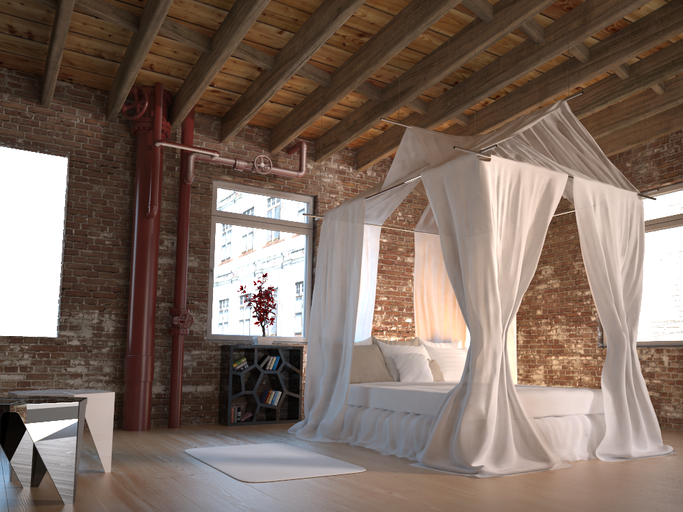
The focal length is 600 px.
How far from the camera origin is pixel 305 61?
526cm

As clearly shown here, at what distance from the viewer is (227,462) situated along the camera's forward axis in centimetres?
399

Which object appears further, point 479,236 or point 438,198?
point 438,198

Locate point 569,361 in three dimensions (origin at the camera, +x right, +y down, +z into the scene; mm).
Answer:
(2878, 1328, 7397)

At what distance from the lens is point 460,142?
16.4ft

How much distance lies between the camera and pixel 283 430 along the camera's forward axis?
590cm

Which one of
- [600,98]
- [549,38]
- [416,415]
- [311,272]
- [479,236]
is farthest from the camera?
[311,272]

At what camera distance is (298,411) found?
261 inches

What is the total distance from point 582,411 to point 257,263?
3.98 m

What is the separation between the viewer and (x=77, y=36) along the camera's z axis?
5.45 metres

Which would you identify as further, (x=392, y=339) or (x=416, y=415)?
(x=392, y=339)

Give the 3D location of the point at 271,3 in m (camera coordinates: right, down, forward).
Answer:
(-0.55, -1.97, 4.96)

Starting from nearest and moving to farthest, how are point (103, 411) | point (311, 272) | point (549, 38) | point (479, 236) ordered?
point (103, 411) → point (479, 236) → point (549, 38) → point (311, 272)

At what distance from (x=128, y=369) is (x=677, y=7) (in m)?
5.67

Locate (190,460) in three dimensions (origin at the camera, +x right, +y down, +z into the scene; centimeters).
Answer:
(-104, 141, 412)

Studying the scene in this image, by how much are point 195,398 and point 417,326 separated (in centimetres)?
247

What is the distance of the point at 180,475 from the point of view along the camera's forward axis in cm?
359

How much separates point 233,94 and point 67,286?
252 cm

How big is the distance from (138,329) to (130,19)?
8.97 feet

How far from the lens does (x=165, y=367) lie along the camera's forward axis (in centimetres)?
627

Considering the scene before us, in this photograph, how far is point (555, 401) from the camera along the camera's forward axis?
4.31 meters

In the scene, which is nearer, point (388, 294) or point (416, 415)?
point (416, 415)

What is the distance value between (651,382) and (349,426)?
143 inches
